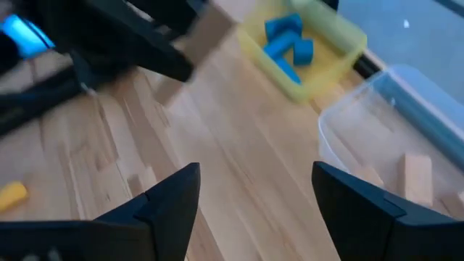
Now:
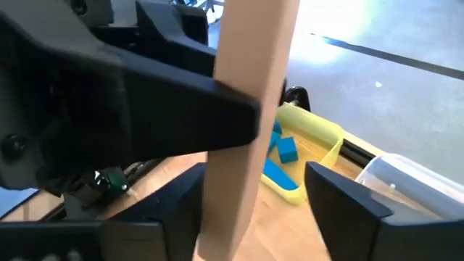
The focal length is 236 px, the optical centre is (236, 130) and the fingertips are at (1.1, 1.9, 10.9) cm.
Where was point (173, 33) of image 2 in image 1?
out of view
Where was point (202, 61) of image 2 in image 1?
out of view
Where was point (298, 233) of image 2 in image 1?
[295, 128]
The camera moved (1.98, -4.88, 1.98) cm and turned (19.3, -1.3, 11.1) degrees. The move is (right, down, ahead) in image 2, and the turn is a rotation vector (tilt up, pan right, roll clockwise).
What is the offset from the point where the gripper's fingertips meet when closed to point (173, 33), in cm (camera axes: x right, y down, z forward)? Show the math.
In image 1: out of view, so can't triangulate
Depth by eye ≈ 9.9 cm
Right of the camera = (x − centre x) × depth / focal length = (173 − 236) × 9.9 / 236 = -2.6 cm
Down from the camera = (y − centre y) × depth / focal length = (33 − 130) × 9.9 / 236 = -4.1 cm
Offset = (right, down, depth) − fingertips = (-2.6, -4.1, 9.9) − (1.1, 1.9, 10.9) = (-3.7, -6.0, -1.0) cm
Would the fingertips close on that exact spot? no
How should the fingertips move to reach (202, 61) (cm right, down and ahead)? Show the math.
In image 1: out of view, so can't triangulate
Depth by eye ≈ 9.8 cm
Right of the camera = (x − centre x) × depth / focal length = (202 − 236) × 9.8 / 236 = -1.4 cm
Down from the camera = (y − centre y) × depth / focal length = (61 − 130) × 9.8 / 236 = -2.9 cm
Offset = (right, down, depth) − fingertips = (-1.4, -2.9, 9.8) − (1.1, 1.9, 10.9) = (-2.5, -4.8, -1.1) cm
Would the fingertips close on that exact spot? no
